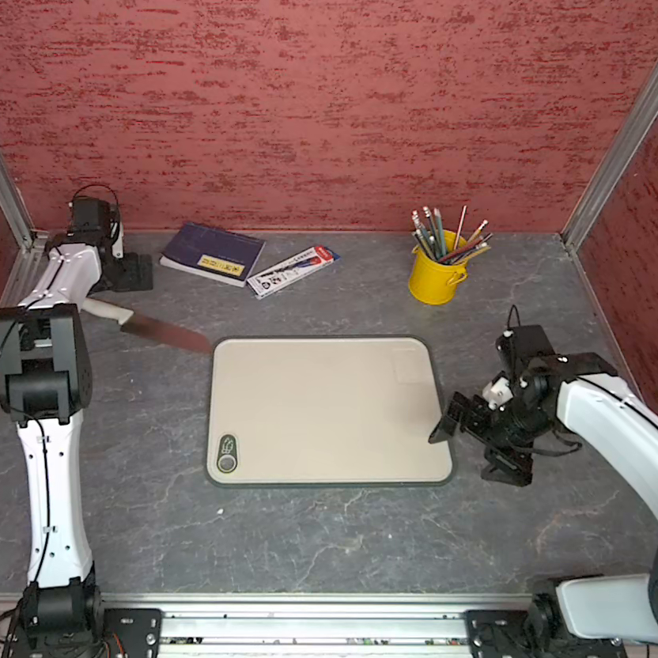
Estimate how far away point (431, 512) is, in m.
0.87
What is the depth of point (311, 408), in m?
0.96
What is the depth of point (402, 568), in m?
0.82
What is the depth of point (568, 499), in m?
0.88
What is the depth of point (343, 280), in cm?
115.7
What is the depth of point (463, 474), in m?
0.90
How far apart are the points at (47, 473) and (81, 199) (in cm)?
44.1
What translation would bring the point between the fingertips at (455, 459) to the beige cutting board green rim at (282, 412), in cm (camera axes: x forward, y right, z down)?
11.2, -25.5, -4.5
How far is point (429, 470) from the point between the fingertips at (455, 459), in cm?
6.4
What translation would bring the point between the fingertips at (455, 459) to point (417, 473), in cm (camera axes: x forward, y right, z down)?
5.2, -4.4, 3.8
